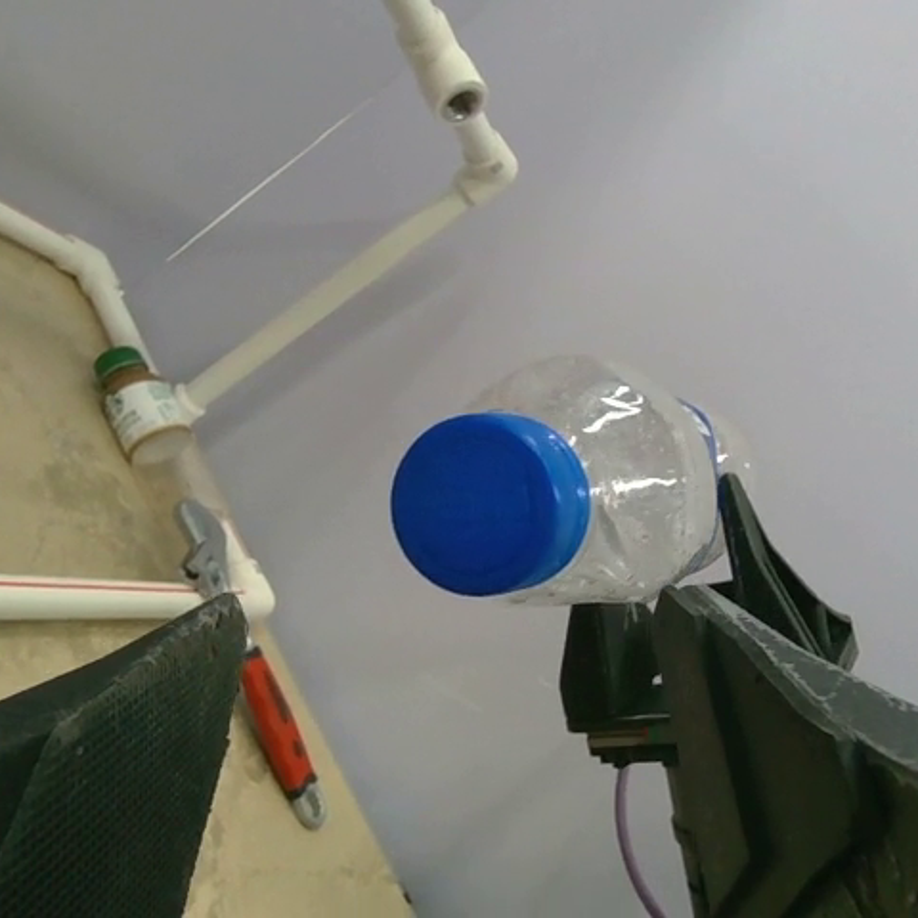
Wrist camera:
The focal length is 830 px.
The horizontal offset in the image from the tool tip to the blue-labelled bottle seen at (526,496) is 0.4 inches right.
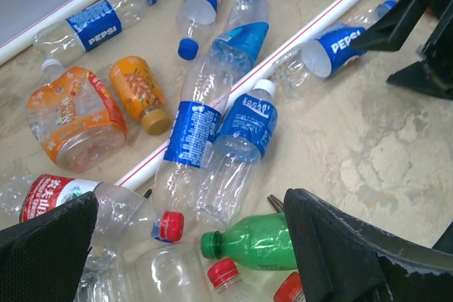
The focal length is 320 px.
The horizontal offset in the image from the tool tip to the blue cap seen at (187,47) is 1.2 inches left.
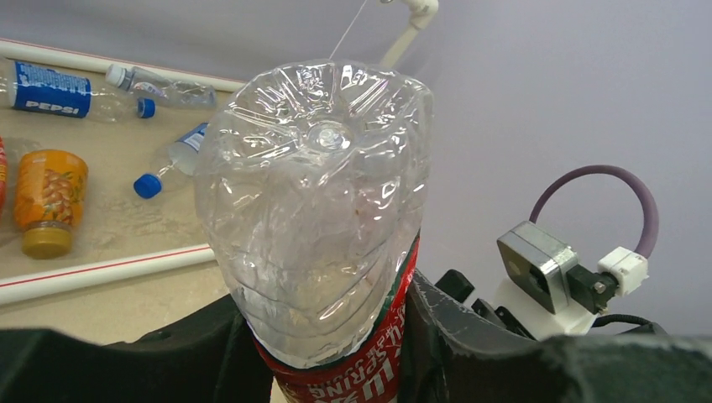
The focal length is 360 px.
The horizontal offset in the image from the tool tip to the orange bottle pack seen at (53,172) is 13.0 inches left.
